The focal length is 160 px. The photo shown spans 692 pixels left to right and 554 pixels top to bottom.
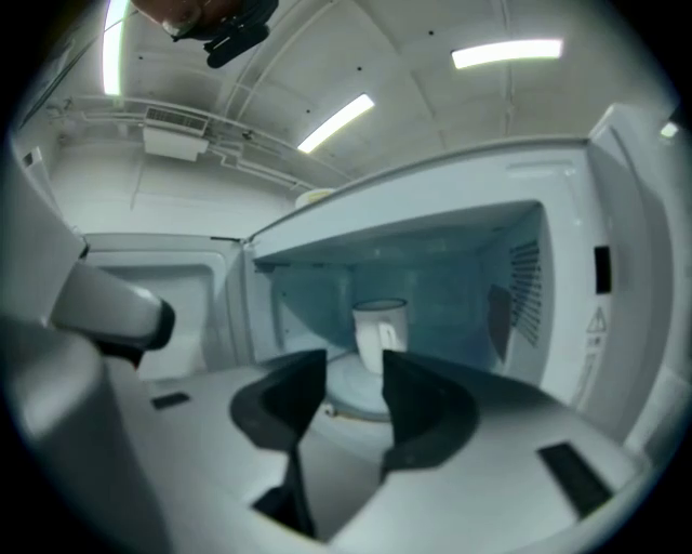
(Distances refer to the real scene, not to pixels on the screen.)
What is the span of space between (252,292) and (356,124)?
3.60 meters

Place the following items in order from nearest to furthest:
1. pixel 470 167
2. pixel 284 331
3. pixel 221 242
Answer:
pixel 470 167 < pixel 221 242 < pixel 284 331

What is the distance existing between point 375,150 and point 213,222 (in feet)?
11.76

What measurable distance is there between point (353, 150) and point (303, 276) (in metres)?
4.00

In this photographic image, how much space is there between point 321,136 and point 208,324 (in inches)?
100.22

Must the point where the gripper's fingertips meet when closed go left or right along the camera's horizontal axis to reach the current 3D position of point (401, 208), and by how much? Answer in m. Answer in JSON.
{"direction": "right", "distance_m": 0.037}

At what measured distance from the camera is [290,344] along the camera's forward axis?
0.26 metres

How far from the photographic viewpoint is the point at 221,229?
2.26 m

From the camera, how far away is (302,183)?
114.29 inches

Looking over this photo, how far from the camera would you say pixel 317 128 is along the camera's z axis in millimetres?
1675

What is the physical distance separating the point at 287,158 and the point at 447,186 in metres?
3.88

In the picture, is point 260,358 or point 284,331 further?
point 284,331

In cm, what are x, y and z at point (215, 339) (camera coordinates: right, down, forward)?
(-17.3, 8.6, 16.6)

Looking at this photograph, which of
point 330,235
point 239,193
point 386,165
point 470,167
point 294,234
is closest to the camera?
point 470,167

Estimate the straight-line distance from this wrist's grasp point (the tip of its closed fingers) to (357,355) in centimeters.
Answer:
19.2

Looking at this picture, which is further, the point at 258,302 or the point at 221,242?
the point at 258,302

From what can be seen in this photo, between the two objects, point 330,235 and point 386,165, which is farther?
point 386,165

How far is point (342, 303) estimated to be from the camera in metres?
0.38

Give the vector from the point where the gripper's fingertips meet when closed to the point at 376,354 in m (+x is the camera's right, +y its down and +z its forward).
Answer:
(0.040, 0.049, 0.084)

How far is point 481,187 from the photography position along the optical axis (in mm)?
63

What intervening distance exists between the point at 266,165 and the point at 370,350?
355.0 centimetres

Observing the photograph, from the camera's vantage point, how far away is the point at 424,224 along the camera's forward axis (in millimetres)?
95

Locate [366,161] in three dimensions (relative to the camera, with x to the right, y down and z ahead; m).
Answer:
(0.391, -2.740, 3.556)

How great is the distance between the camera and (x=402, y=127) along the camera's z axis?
8.030ft

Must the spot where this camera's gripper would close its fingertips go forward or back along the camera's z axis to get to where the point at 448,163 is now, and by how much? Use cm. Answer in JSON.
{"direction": "back", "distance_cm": 3.6}

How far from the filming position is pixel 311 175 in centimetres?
334.3

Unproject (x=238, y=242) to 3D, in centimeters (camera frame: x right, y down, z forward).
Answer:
(-15.2, -4.1, 19.5)
